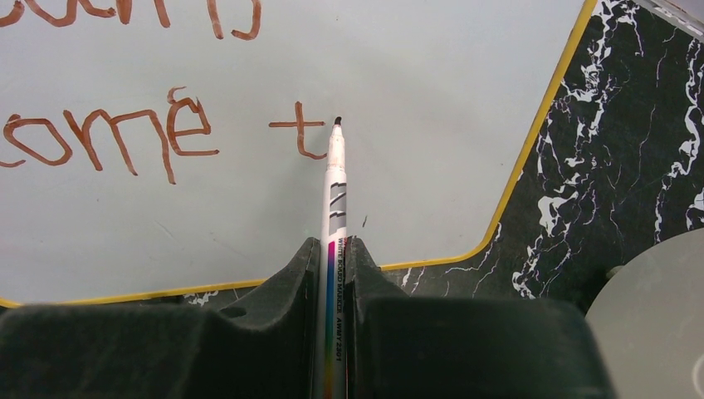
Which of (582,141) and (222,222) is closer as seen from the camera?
(222,222)

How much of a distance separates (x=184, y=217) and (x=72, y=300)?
0.364ft

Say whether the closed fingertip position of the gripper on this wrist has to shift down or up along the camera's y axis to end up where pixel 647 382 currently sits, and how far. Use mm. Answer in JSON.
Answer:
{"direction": "down", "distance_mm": 103}

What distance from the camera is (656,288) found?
27.4cm

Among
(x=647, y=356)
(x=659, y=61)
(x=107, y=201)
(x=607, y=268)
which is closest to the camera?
(x=107, y=201)

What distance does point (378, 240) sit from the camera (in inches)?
10.22

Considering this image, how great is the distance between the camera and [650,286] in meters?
0.279

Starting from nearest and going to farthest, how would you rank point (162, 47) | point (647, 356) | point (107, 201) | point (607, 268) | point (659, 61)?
point (162, 47) < point (107, 201) < point (647, 356) < point (607, 268) < point (659, 61)

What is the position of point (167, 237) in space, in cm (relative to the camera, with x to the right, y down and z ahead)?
(-11.5, 2.1, 22.2)

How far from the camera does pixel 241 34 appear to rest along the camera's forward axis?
0.153 m

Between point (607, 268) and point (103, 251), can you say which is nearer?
point (103, 251)

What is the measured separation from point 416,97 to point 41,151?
7.34 inches

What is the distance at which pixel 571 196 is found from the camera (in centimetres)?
35.8

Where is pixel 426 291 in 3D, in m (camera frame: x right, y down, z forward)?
(0.065, 0.077, 0.315)

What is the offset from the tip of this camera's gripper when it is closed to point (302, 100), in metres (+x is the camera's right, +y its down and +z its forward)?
(-0.017, -0.068, 0.028)

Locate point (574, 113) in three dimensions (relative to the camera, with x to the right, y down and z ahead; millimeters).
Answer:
(234, -94, 375)

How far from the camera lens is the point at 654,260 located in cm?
28.9

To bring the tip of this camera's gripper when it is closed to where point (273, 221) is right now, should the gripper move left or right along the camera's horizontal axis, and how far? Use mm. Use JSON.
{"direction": "left", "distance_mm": 42}

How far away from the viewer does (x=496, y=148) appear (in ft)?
0.724

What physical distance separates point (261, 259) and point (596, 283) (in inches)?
12.54

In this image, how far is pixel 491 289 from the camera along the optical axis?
0.327 m

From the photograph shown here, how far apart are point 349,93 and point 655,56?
43.4 cm

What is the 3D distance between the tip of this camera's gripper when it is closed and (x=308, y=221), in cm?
8.8

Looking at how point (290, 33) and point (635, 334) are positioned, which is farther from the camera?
point (635, 334)

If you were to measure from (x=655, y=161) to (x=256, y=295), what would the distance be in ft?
1.523

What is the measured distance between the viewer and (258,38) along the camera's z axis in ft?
0.509

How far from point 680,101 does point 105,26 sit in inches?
21.32
